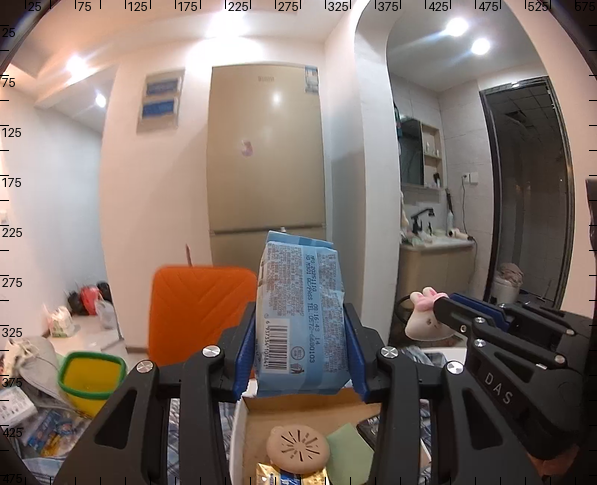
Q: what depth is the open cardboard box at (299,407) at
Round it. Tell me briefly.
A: I'd estimate 12 inches.
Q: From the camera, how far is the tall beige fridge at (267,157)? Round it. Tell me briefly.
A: Depth: 36 inches.
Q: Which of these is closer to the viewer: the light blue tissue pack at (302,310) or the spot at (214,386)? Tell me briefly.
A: The spot at (214,386), I think.
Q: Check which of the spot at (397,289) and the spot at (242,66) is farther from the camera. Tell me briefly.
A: Probably the spot at (397,289).
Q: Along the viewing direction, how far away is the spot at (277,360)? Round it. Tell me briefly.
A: Looks like 4 inches.
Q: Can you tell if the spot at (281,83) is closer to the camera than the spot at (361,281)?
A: Yep.
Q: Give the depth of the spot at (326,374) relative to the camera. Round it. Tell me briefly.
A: Approximately 4 inches.
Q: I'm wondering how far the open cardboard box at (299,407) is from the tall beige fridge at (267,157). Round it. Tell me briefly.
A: Close to 35 inches.
